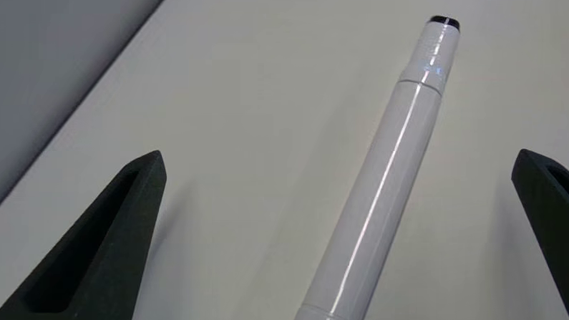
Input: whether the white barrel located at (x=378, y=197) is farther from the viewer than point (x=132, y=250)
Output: Yes.
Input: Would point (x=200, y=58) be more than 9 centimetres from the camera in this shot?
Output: Yes.
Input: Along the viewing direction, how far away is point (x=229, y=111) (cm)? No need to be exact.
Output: 18
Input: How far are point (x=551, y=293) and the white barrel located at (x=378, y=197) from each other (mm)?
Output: 58
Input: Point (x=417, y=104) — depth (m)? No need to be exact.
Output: 0.16
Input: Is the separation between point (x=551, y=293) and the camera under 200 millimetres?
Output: Yes.
